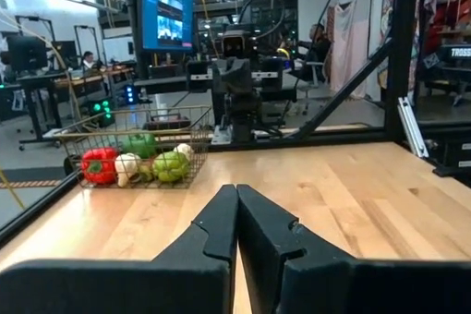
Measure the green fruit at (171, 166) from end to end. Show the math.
Physical span ≈ 7.2 cm
Endpoints: (152, 166), (188, 166)
Span in the image = 188 - 152 = 36 px
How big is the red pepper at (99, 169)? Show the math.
Physical span ≈ 7.5 cm
Endpoints: (99, 148), (99, 184)
Span in the image = 184 - 148 = 36 px
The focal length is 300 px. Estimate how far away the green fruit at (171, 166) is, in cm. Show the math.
Depth = focal length * physical span / span in the image = 300 * 7.2 / 36 = 60.0 cm
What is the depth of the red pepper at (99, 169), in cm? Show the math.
Depth = focal length * physical span / span in the image = 300 * 7.5 / 36 = 62.5 cm
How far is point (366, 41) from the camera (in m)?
4.559
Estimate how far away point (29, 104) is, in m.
4.400
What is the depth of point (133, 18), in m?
1.276
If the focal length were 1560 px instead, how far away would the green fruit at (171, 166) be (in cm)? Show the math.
Depth = focal length * physical span / span in the image = 1560 * 7.2 / 36 = 312.0 cm
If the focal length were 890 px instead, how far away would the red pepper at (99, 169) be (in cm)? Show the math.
Depth = focal length * physical span / span in the image = 890 * 7.5 / 36 = 185.4 cm
